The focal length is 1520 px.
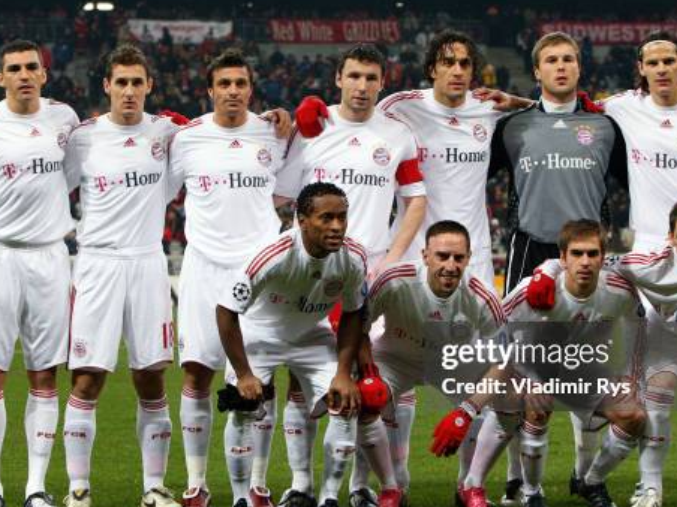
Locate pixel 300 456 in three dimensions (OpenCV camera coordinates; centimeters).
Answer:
(-21, 110, 822)

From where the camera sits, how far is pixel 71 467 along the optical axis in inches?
315

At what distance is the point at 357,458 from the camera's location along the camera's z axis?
822cm

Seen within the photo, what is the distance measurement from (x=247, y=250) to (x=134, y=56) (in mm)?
1213

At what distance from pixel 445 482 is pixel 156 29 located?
102 ft

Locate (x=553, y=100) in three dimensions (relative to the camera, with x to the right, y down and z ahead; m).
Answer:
(1.21, -0.86, 8.54)

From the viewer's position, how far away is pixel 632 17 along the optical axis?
42.4m

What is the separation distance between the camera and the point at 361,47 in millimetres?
8409

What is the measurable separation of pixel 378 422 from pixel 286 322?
70 cm

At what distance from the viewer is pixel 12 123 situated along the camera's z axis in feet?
26.6

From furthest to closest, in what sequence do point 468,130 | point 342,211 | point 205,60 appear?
point 205,60, point 468,130, point 342,211

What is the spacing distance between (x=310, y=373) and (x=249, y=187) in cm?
112

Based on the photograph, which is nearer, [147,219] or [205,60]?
[147,219]

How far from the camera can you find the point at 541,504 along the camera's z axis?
25.7 feet

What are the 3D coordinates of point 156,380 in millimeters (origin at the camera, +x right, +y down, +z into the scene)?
(-985, 689, 8215)

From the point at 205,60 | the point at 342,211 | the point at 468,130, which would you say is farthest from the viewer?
the point at 205,60

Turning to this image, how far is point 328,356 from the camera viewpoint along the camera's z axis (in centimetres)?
779

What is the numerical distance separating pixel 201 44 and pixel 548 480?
31.0 m

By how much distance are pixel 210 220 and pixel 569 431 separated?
15.1 feet

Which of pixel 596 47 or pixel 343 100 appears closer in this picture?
pixel 343 100

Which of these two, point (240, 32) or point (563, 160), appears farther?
point (240, 32)

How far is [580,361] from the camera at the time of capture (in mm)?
8055

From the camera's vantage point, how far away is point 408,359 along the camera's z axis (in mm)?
8205
